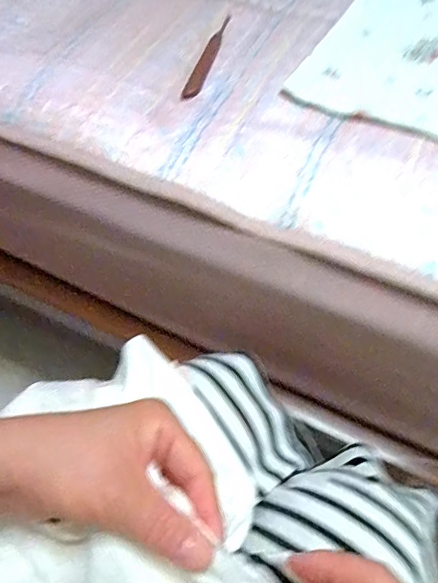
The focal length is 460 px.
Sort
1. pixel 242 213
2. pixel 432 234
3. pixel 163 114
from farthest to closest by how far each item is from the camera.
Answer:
pixel 163 114
pixel 242 213
pixel 432 234

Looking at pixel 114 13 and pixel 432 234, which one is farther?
pixel 114 13

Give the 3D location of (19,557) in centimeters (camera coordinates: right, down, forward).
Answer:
(-12.0, 16.0, 27.8)

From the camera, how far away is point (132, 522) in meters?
0.223

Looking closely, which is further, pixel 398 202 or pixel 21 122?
pixel 21 122

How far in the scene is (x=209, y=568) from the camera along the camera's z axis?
0.228 metres

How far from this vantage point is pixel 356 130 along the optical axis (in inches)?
13.73

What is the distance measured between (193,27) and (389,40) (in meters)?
0.175

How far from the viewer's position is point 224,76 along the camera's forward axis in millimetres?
396

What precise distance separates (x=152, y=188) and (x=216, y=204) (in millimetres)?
52

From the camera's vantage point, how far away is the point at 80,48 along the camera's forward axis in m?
0.419

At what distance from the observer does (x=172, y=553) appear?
0.739 feet

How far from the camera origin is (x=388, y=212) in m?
0.316

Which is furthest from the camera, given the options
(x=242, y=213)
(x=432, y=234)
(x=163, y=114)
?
(x=163, y=114)

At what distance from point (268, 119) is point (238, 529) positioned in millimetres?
292

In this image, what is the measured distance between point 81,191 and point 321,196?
0.197 metres

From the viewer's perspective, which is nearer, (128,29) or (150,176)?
(150,176)

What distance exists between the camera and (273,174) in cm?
34.3

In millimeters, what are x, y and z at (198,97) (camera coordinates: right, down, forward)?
(-17, -162, 387)

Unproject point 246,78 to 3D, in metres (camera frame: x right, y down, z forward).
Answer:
(0.023, -0.180, 0.391)

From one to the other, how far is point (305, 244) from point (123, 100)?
0.653 feet

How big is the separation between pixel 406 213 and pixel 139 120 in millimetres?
218

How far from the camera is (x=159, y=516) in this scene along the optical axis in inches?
8.88
